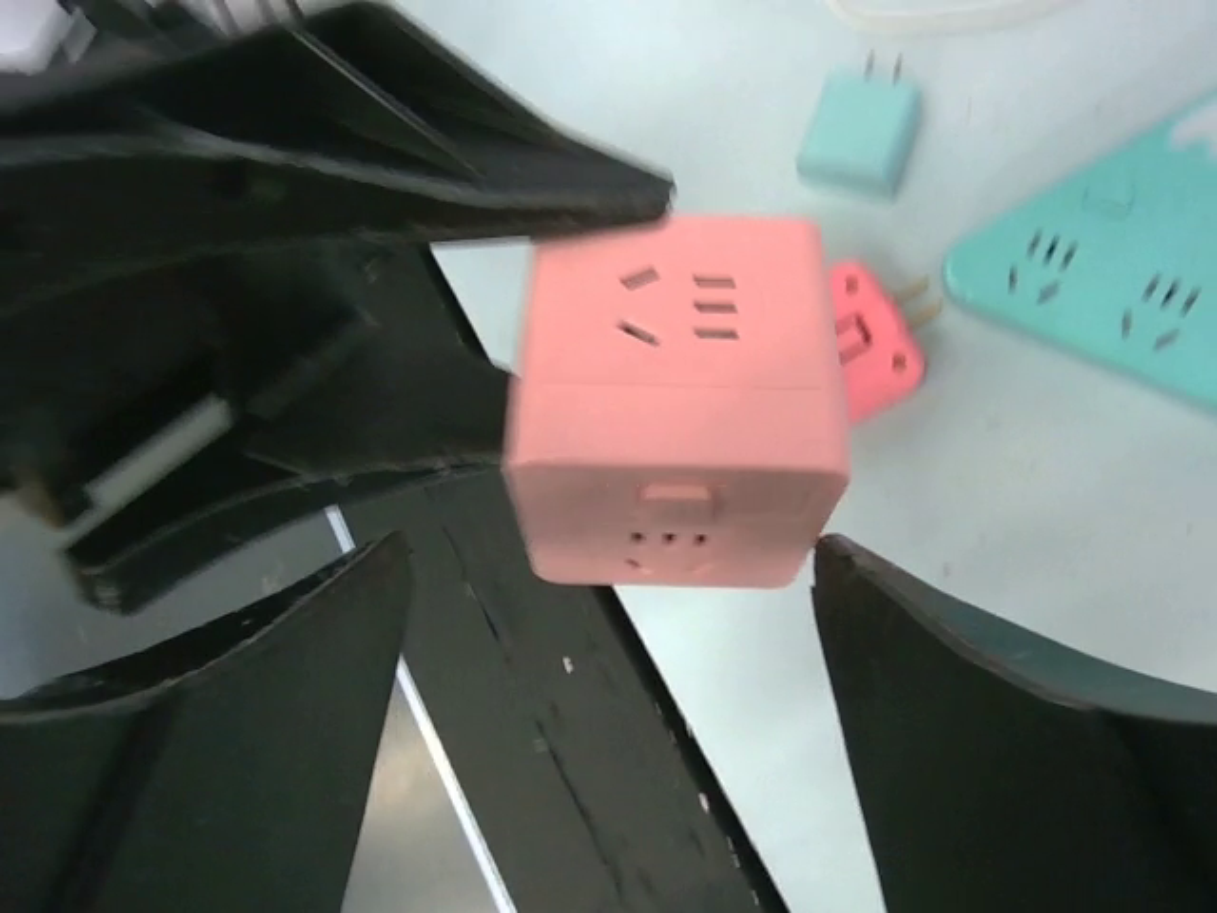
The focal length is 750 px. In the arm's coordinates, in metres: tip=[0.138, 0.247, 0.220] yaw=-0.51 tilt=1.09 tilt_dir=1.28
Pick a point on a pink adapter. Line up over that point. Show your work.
Pink adapter: pixel (677, 428)
Where the gripper would land: (610, 545)
Gap right in the picture ~ 0.021 m
Gap up in the picture ~ 0.018 m
Picture right, in the arm's axes = (cos(yaw), sin(yaw)) = (cos(-0.51), sin(-0.51)) = (0.873, -0.488)
Picture up, in the arm's axes = (-sin(yaw), cos(yaw)) = (0.488, 0.873)
Move = gap right * picture right + gap up * picture up = 0.021 * (0.873, -0.488) + 0.018 * (0.488, 0.873) = (0.027, 0.005) m
Target = tip + move = (0.138, 0.247) + (0.027, 0.005) = (0.165, 0.252) m
Length of the move = sqrt(0.027**2 + 0.005**2) = 0.027 m
Lined up to begin with (within 0.02 m)? 0.027 >= 0.02, so no
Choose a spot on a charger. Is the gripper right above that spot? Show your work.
Charger: pixel (860, 137)
Where the gripper would land: (610, 545)
Gap right in the picture ~ 0.043 m
Gap up in the picture ~ 0.177 m
Picture right, in the arm's axes = (cos(yaw), sin(yaw)) = (cos(-0.51), sin(-0.51)) = (0.873, -0.488)
Picture up, in the arm's axes = (-sin(yaw), cos(yaw)) = (0.488, 0.873)
Move = gap right * picture right + gap up * picture up = 0.043 * (0.873, -0.488) + 0.177 * (0.488, 0.873) = (0.124, 0.134) m
Target = tip + move = (0.138, 0.247) + (0.124, 0.134) = (0.262, 0.381) m
Length of the move = sqrt(0.124**2 + 0.134**2) = 0.183 m
Lined up (within 0.02 m)? 0.183 >= 0.02, so no
